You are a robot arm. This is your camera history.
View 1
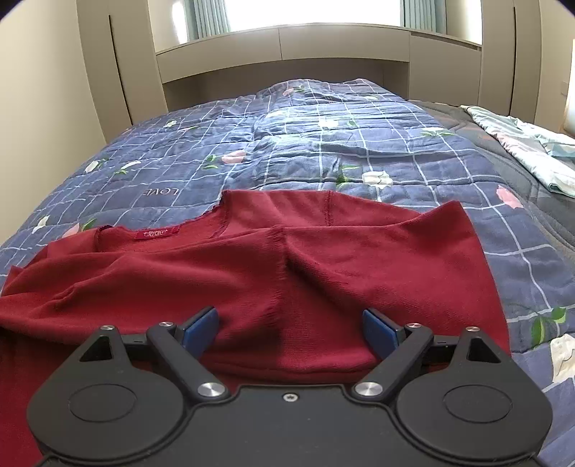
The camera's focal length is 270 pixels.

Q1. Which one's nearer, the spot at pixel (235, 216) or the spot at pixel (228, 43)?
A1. the spot at pixel (235, 216)

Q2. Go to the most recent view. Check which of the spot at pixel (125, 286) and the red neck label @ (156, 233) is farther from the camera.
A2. the red neck label @ (156, 233)

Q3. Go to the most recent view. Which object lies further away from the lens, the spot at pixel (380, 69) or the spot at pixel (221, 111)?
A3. the spot at pixel (380, 69)

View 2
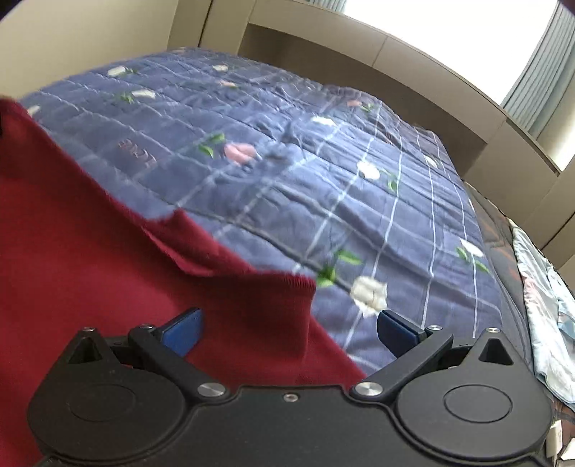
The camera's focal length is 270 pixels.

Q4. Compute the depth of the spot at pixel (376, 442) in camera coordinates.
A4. 4.0cm

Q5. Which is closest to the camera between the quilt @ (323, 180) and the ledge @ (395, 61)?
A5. the quilt

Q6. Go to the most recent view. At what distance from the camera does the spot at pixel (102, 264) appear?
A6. 14.6cm

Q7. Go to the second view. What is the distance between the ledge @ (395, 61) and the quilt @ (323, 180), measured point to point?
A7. 109.4cm

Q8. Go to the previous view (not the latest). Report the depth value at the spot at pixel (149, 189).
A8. 37.4cm

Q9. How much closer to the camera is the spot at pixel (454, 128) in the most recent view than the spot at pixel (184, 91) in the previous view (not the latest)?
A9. 20.4cm

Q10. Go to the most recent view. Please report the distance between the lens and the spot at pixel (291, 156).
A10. 35.3cm

